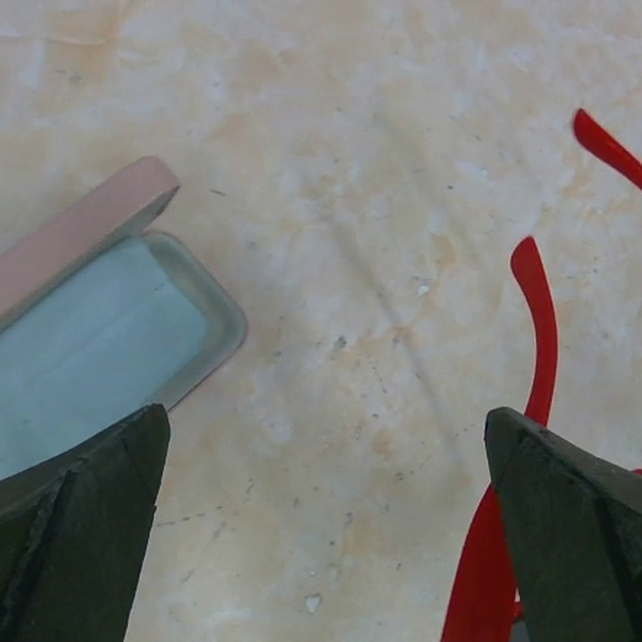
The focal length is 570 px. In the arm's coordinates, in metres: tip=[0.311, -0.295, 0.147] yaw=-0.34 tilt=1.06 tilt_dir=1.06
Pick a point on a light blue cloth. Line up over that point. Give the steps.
Light blue cloth: pixel (102, 342)
Where the gripper would land: (251, 432)
Offset right in the picture ≈ -0.069 m
Offset up in the picture ≈ 0.039 m
Picture right, in the arm's axes = (cos(yaw), sin(yaw)) = (cos(-0.34), sin(-0.34)) = (0.943, -0.333)
Picture up, in the arm's axes = (-sin(yaw), cos(yaw)) = (0.333, 0.943)
Move = offset right * picture right + offset up * picture up = -0.069 * (0.943, -0.333) + 0.039 * (0.333, 0.943) = (-0.052, 0.060) m
Target = tip + move = (0.311, -0.295) + (-0.052, 0.060) = (0.259, -0.235) m
Distance to move = sqrt((-0.052)^2 + 0.060^2) = 0.079 m
Lined up already (within 0.02 m)? 0.079 >= 0.02, so no
